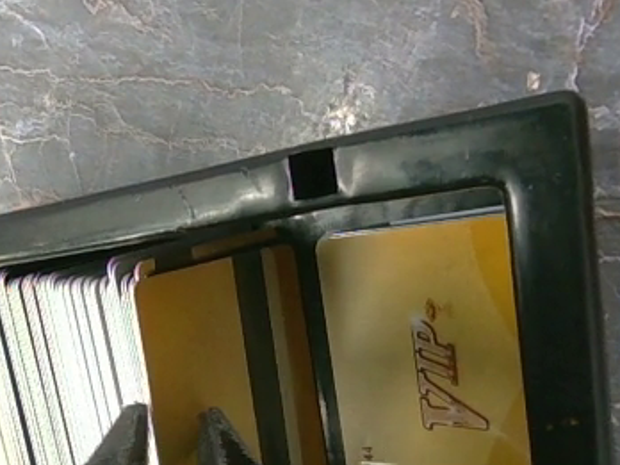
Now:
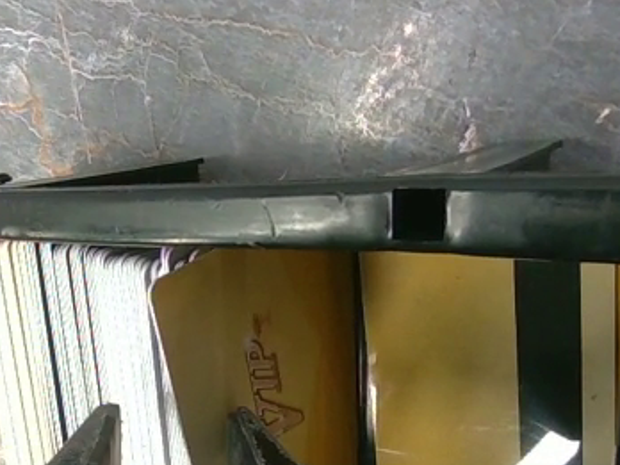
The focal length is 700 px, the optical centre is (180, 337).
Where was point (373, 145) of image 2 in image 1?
hidden
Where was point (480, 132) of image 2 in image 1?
hidden
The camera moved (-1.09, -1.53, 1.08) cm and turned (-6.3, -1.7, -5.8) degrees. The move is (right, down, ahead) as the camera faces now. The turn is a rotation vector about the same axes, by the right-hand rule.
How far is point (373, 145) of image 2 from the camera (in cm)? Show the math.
In image 1: hidden, so can't triangulate
Depth by eye ≈ 17.1 cm
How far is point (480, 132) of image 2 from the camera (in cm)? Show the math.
In image 1: hidden, so can't triangulate
Depth by eye ≈ 15.7 cm
